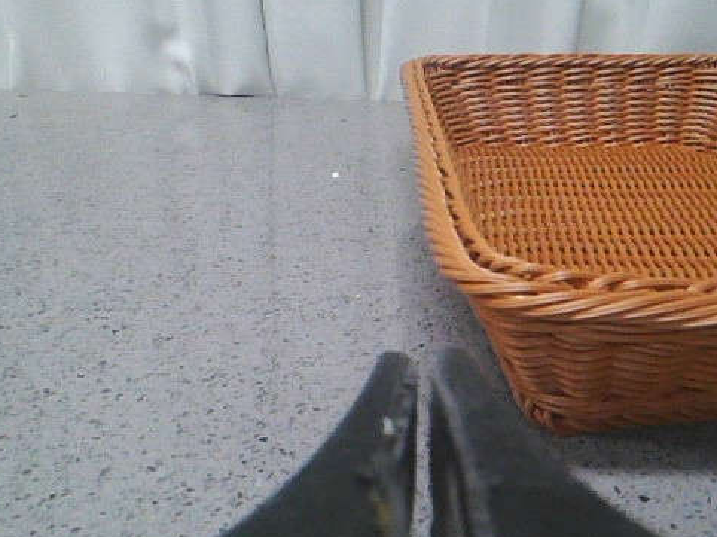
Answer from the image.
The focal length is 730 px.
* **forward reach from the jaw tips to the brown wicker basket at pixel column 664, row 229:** 0.251 meters
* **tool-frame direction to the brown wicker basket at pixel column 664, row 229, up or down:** down
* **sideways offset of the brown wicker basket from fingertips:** 0.127 meters right
